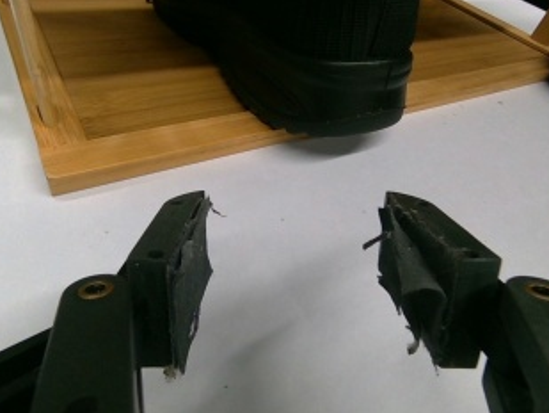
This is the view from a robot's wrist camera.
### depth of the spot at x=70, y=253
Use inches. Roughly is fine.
6 in.

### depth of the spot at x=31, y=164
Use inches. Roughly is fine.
7 in.

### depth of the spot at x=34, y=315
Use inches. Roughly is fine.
5 in.

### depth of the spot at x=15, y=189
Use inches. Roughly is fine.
6 in.

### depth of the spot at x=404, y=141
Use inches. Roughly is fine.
9 in.

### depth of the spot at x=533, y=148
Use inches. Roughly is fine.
10 in.

